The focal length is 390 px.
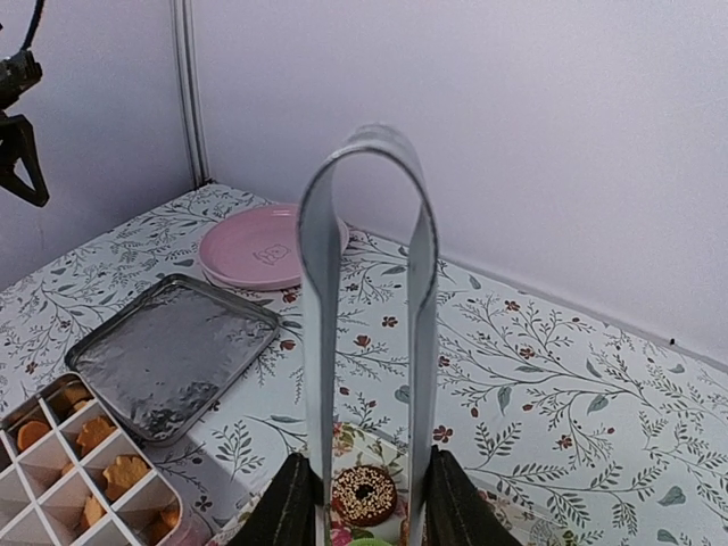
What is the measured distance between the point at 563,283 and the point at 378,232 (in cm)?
27.2

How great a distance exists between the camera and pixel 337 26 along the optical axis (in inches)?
17.60

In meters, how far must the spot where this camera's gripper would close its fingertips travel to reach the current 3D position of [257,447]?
0.221

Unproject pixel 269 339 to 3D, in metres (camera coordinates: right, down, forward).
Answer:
(-0.095, 0.068, 0.371)

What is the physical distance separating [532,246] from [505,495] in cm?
30.2

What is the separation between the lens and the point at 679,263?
1.117 feet

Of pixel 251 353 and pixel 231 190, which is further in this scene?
pixel 231 190

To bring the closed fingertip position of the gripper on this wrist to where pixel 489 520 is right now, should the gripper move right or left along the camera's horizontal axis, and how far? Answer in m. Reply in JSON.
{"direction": "right", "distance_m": 0.022}

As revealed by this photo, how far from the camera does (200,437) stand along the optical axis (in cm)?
27.9

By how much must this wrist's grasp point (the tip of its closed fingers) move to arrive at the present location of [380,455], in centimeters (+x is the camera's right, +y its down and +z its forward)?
(1.0, 8.7, 17.6)

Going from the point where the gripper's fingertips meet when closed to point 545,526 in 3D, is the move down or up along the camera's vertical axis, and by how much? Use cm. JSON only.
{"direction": "down", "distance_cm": 12.4}

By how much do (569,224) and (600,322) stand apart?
0.397 feet

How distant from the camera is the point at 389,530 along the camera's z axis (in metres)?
0.219

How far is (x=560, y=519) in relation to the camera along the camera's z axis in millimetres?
220

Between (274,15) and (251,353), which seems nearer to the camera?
(251,353)

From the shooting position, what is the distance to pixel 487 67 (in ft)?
1.234

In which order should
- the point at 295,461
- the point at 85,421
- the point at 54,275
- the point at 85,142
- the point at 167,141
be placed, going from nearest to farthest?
the point at 295,461 → the point at 85,421 → the point at 54,275 → the point at 85,142 → the point at 167,141

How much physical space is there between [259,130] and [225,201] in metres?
0.141

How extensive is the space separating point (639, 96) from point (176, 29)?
2.469ft

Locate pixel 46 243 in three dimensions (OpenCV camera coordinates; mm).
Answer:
(-561, -47, 520)

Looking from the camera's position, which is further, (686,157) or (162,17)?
(162,17)

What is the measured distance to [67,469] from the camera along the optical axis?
0.698 ft

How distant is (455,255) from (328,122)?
0.262 meters

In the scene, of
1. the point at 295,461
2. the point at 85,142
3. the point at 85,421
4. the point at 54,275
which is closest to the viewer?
the point at 295,461

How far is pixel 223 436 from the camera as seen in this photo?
282mm

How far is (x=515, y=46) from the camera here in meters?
0.346

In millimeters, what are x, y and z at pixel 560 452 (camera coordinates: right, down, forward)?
(160, 149, 267)
